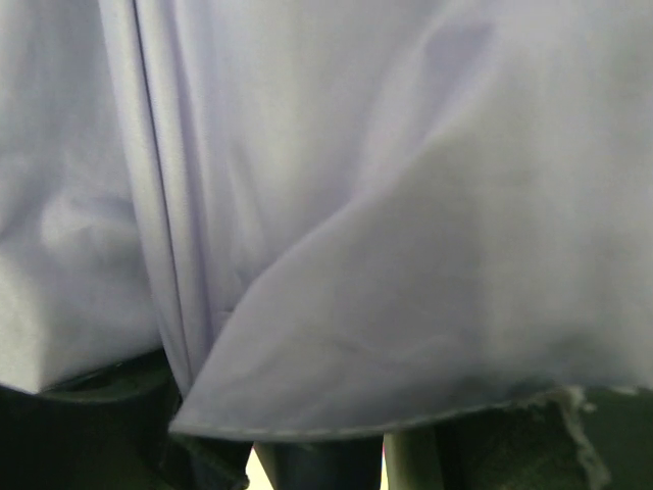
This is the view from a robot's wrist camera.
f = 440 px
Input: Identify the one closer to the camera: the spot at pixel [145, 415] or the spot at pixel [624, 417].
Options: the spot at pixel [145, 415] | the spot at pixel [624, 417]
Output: the spot at pixel [624, 417]
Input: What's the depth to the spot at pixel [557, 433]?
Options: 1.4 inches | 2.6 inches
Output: 1.4 inches
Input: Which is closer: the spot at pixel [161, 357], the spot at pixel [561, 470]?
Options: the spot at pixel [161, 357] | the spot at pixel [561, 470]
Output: the spot at pixel [561, 470]
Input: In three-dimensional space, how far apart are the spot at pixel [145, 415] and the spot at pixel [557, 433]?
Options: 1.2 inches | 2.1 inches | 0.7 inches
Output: 2.1 inches
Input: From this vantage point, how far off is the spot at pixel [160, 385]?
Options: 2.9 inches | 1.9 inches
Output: 2.9 inches
